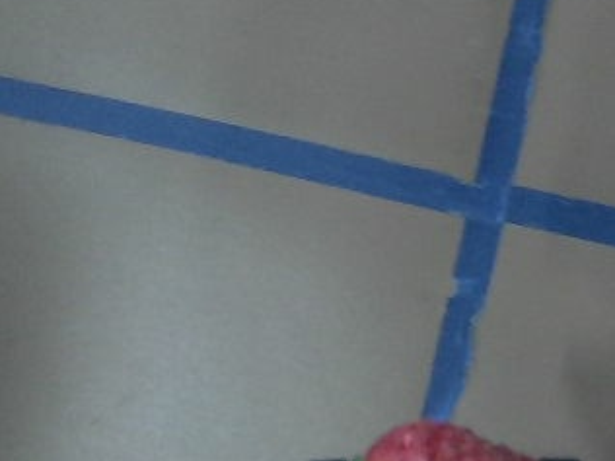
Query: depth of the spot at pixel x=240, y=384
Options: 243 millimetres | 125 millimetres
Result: 243 millimetres
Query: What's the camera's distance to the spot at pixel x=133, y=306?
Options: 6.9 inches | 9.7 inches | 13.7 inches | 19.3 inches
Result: 9.7 inches
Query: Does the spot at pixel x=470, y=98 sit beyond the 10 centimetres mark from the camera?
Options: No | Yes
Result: Yes
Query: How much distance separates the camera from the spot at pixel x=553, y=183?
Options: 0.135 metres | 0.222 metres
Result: 0.222 metres
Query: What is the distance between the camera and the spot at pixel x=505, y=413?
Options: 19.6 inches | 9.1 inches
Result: 9.1 inches
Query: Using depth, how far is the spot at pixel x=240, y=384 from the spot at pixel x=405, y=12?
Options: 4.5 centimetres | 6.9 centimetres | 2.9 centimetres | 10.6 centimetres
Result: 10.6 centimetres
